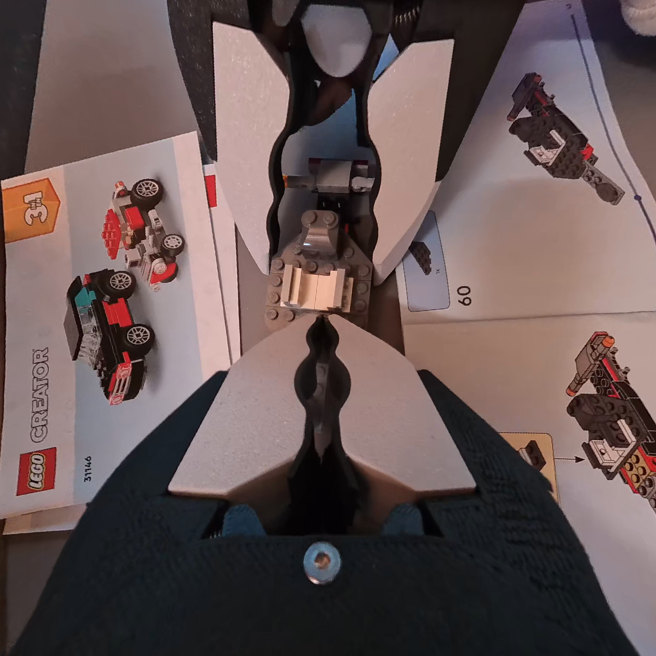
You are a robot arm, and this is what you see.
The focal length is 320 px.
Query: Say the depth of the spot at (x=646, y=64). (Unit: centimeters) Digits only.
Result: 18
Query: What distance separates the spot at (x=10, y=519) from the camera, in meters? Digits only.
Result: 0.15
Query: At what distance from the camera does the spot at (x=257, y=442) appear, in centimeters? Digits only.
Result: 7
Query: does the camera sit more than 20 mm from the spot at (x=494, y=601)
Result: yes
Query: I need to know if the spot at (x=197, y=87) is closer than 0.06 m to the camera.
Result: no
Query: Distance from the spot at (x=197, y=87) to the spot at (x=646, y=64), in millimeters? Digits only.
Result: 238
